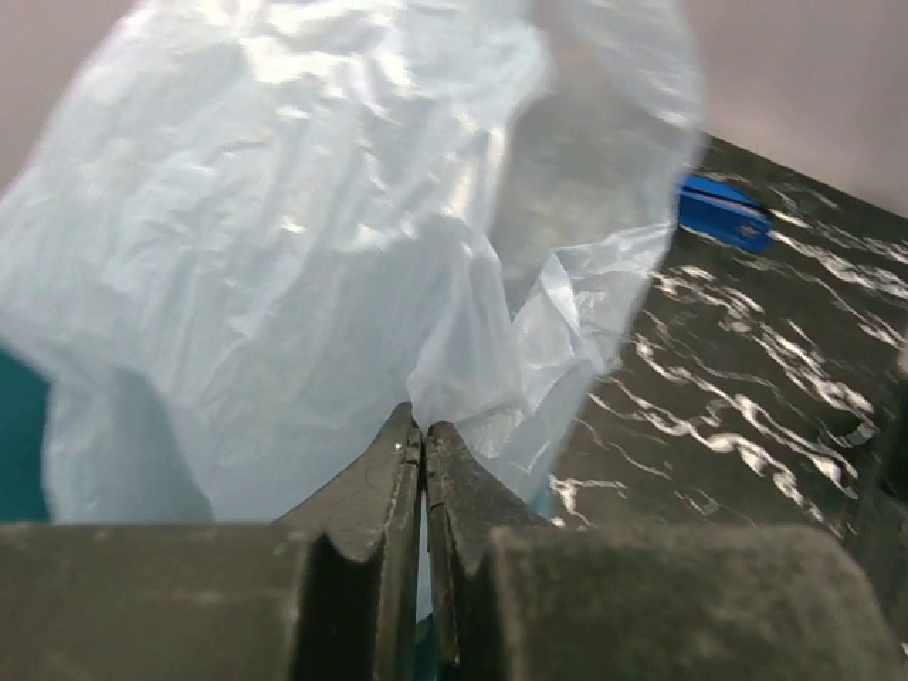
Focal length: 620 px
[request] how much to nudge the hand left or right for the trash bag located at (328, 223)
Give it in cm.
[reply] Left by 2.4 centimeters.
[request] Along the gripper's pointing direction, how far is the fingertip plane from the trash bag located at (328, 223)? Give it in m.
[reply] Roughly 0.041 meters.
